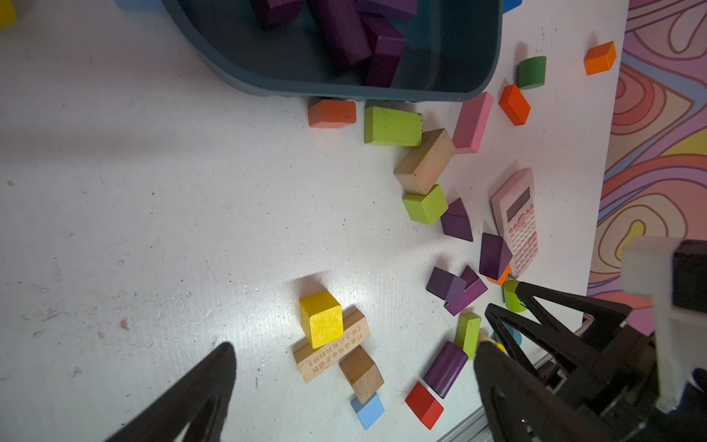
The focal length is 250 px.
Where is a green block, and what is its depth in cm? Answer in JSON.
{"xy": [391, 127], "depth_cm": 22.7}
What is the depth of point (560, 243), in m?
0.469
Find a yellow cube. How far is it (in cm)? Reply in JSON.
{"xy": [320, 309], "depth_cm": 20.8}
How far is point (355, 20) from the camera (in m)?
0.179
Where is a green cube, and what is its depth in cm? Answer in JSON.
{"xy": [531, 68], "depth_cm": 31.6}
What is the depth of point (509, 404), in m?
0.077
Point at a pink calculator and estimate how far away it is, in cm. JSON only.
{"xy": [512, 201], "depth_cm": 34.0}
